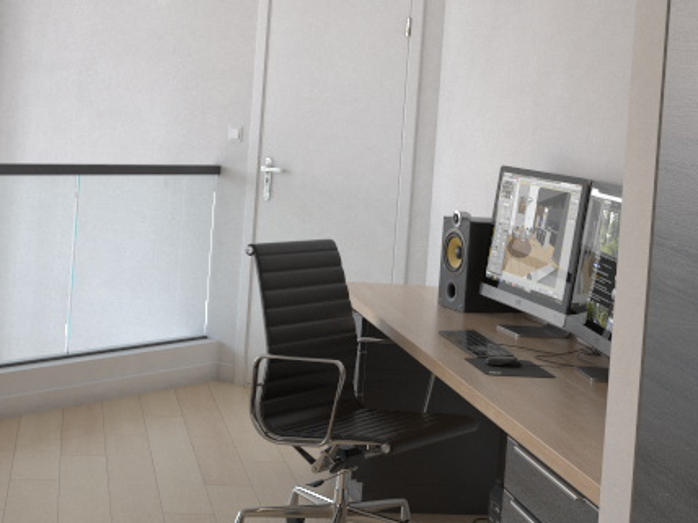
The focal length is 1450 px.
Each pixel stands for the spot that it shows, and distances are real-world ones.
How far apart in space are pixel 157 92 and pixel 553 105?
311 centimetres

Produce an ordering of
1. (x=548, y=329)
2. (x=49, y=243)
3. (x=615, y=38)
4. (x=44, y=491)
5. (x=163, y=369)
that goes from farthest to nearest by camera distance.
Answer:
(x=163, y=369), (x=49, y=243), (x=44, y=491), (x=548, y=329), (x=615, y=38)

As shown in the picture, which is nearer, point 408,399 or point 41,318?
point 408,399

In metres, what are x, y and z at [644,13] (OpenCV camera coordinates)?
(0.56, -0.47, 2.76)

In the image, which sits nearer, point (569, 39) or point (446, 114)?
point (569, 39)

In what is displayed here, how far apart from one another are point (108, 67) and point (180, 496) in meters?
3.24

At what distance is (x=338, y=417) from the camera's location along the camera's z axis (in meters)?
4.81

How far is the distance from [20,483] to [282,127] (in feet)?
8.30

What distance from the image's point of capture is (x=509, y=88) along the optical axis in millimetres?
5610

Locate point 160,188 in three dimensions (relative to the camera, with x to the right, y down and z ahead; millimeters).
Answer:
(-929, -361, 7094)

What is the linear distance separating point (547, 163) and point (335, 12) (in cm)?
217

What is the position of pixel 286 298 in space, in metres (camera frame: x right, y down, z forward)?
(-0.20, 0.12, 4.71)

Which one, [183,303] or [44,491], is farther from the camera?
[183,303]

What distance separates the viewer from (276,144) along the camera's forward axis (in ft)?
23.7

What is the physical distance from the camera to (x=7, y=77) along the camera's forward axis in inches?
326

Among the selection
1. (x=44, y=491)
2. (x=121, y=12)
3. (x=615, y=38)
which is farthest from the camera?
(x=121, y=12)

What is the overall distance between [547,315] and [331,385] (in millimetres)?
791

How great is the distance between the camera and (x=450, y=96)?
21.2ft

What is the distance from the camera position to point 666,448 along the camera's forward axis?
2.61 m

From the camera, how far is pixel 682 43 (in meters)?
2.59

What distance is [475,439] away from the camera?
536cm

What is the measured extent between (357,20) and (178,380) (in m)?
1.99

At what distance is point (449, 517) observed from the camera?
535 centimetres
